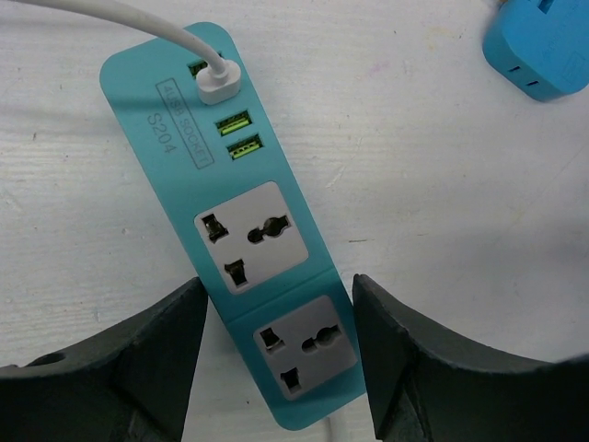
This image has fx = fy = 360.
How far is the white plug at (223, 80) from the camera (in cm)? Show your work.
Physical size: about 1.5 cm
Edge pixels: (198, 90), (241, 74)
Size in the image = sqrt((241 - 198)^2 + (90 - 74)^2) = 46 px
Distance = focal length * physical size / size in the image = 360 * 1.5 / 46 = 11.7 cm
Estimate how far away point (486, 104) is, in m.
0.184
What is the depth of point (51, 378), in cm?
5.5
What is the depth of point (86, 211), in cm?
15.0
